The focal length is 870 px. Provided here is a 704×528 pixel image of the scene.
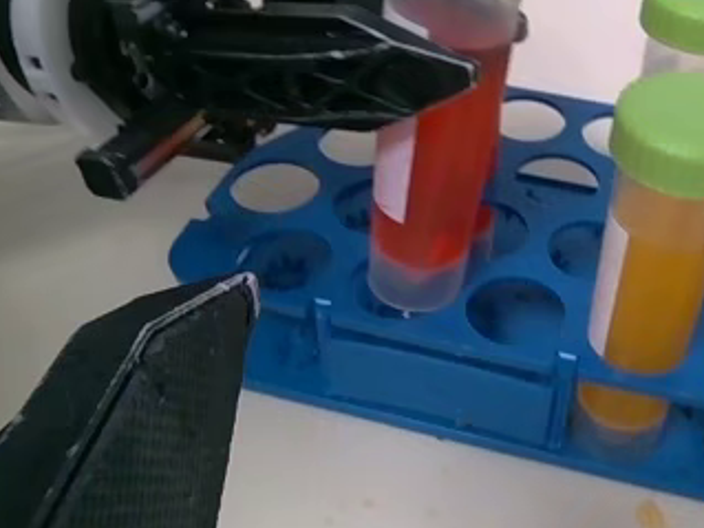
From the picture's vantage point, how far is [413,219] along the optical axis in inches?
9.09

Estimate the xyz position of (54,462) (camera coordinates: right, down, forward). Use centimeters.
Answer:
(-2.1, 1.4, 6.5)

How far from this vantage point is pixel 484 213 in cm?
27.3

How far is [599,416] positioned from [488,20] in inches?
4.73

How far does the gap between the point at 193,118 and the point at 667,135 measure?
115 millimetres

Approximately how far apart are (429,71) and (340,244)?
91 millimetres

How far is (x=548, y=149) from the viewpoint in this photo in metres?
0.30

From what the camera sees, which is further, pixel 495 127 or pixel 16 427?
pixel 495 127

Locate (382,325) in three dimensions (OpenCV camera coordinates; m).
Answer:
(0.009, 0.017, 0.247)

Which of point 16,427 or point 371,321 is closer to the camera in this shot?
point 16,427

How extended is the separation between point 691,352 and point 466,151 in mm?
86

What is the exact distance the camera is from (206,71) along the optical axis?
0.21 m

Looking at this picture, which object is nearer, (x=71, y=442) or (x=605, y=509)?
(x=71, y=442)

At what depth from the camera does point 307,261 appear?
0.913ft

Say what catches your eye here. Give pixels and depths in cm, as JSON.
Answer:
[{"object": "yellow tube", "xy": [658, 272], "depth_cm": 20.8}, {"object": "rack", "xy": [446, 365], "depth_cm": 24.6}]

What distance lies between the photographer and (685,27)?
0.746 ft

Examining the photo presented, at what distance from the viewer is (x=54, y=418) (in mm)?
69

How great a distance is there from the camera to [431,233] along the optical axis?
0.766 ft
